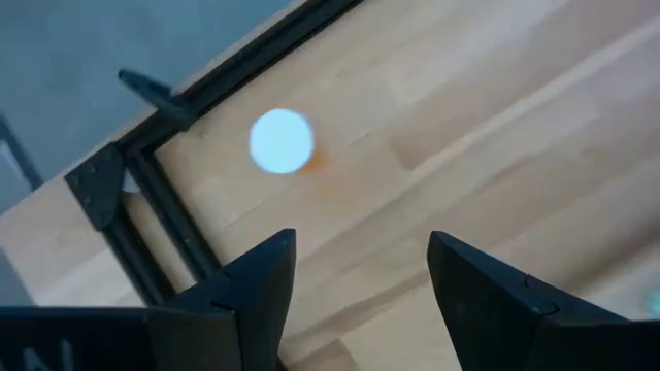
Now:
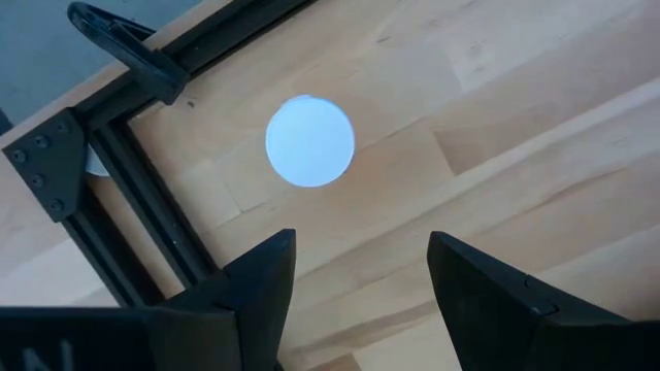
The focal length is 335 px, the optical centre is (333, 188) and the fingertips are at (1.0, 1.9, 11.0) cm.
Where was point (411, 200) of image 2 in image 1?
[377, 194]
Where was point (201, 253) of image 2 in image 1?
[210, 254]
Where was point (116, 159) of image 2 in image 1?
[145, 178]
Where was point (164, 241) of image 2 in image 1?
[182, 246]
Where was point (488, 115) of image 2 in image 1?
[427, 122]
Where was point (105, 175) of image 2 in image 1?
[137, 191]
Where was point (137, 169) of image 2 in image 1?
[161, 186]
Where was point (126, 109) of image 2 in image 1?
[154, 140]
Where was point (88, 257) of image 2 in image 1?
[121, 259]
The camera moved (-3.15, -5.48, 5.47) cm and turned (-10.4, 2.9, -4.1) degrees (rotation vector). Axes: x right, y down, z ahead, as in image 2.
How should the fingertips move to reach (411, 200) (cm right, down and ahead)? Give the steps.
Same point in image 1: (377, 194)
Lens distortion: small
With the camera's turn undone = (377, 194) rotated by (10.4, -2.9, 4.1) degrees = (362, 135)
Parallax in y = 135 − 200 = -65 px
Pixels from centre = 135 − 188 = -53 px
Depth = (focal length × move down − pixels from centre × move ahead) ÷ parallax = (335 × (-5.48) − (-53) × 5.47) ÷ (-65) = (-1835.8 − (-289.91)) ÷ (-65) = -1545.89 ÷ (-65) = 23.8 cm
Right of the camera = (x − centre x) × depth ÷ focal length = (411 − 333) × 23.8 ÷ 335 = 5.5 cm
Down from the camera = (y − centre y) × depth ÷ focal length = (200 − 188) × 23.8 ÷ 335 = 0.9 cm
From the fingertips = (right, down, depth) − fingertips = (5.5, 0.9, 23.8) − (1.0, 1.9, 11.0) = (4.5, -1.0, 12.8) cm
Between the fingers? no
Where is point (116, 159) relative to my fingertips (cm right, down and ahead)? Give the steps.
Same point in image 1: (145, 178)
Lens distortion: small
With the camera's turn undone = (145, 178) rotated by (10.4, -2.9, 4.1) degrees = (120, 100)
Parallax in y = 100 − 159 = -59 px
Pixels from centre = 100 − 188 = -88 px
Depth = (focal length × move down − pixels from centre × move ahead) ÷ parallax = (335 × (-5.48) − (-88) × 5.47) ÷ (-59) = (-1835.8 − (-481.36)) ÷ (-59) = -1354.44 ÷ (-59) = 23.0 cm
Right of the camera = (x − centre x) × depth ÷ focal length = (116 − 333) × 23.0 ÷ 335 = -14.9 cm
Down from the camera = (y − centre y) × depth ÷ focal length = (159 − 188) × 23.0 ÷ 335 = -2.0 cm
From the fingertips = (right, down, depth) − fingertips = (-14.9, -2.0, 23.0) − (1.0, 1.9, 11.0) = (-15.9, -3.9, 12.0) cm
Between the fingers? no
